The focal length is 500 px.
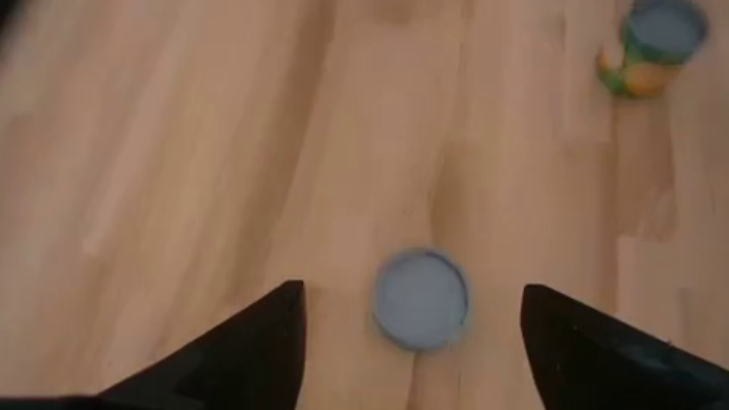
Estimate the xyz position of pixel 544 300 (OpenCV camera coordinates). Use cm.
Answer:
(3.5, 1.9, 9.6)

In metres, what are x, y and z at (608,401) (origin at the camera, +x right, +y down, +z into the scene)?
(0.037, 0.030, 0.073)

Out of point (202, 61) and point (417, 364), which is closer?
point (417, 364)

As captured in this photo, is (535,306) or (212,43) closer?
(535,306)

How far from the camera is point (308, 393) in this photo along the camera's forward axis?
322mm

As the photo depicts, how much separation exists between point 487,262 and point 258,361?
30.6cm

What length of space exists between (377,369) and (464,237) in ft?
0.38

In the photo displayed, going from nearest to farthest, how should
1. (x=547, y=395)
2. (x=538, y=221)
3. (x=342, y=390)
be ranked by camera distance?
(x=547, y=395)
(x=342, y=390)
(x=538, y=221)

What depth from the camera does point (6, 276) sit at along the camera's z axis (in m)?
0.35

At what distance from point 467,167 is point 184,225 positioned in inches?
8.62

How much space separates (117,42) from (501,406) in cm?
42.2

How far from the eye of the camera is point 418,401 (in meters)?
0.32

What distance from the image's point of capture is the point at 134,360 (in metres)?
0.33

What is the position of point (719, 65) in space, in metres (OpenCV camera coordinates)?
(0.316, -0.125, 0.433)

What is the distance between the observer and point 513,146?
0.40 m

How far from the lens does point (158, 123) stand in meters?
0.40

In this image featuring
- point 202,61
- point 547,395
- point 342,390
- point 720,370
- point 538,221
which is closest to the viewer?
point 720,370

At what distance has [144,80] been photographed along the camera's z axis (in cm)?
41.7

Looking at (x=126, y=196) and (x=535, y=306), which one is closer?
(x=535, y=306)

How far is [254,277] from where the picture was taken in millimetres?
352

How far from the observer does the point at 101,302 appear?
345 mm

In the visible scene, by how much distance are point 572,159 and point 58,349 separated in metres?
0.40

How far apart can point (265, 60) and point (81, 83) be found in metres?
0.15
